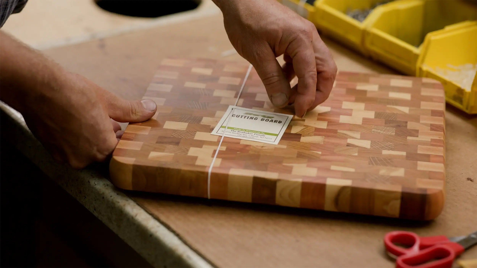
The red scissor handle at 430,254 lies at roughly 75.3 centimeters from the camera.
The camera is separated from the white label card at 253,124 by 90.7 centimeters.
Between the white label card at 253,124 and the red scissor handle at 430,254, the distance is 27.4 centimeters.
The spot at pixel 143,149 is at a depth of 85.2 centimeters.
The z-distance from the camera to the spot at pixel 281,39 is 92.8 centimeters.
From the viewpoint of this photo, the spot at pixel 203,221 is 81.0 centimeters away.
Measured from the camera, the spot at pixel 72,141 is 84.0 centimeters away.
